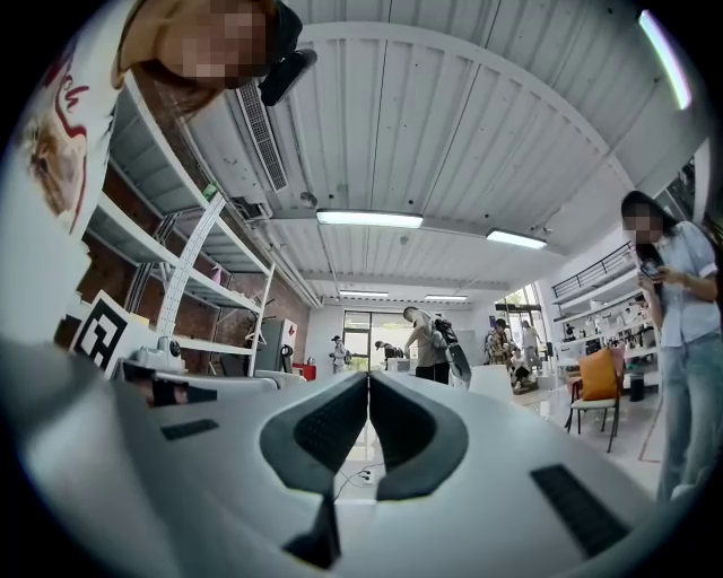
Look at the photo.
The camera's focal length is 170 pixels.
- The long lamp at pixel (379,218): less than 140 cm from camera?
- no
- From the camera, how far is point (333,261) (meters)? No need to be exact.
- Maybe 3.56 m.
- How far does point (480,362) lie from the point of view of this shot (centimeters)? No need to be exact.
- Somewhere near 481 cm.
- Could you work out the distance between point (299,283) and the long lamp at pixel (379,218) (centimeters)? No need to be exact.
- Just about 266 cm.
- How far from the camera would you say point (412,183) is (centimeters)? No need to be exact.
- It's about 180 cm away.
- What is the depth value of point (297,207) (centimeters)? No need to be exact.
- I'd estimate 221 cm.
